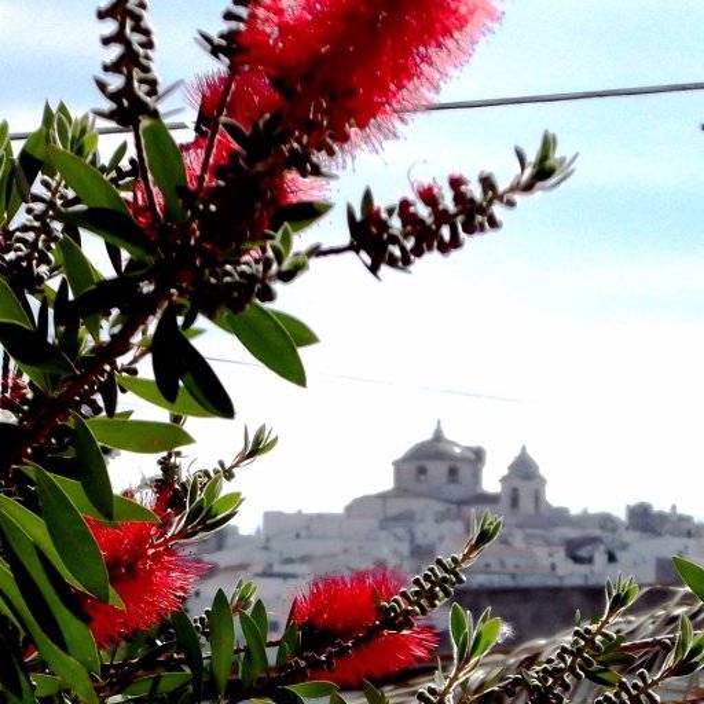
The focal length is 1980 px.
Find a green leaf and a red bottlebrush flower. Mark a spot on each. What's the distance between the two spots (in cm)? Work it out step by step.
Green leaf: at (72, 536), depth ≈ 83.6 cm
Red bottlebrush flower: at (352, 619), depth ≈ 108.8 cm
Difference in the image plane ≈ 13.7 cm
Depth difference = 108.8 - 83.6 = 25.2 cm
Straight-line distance = √(difference in the image plane² + depth difference²) = √(13.7² + 25.2²) = 28.7 cm
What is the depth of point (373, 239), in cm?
75.2
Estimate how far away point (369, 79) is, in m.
0.750
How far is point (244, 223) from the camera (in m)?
0.723
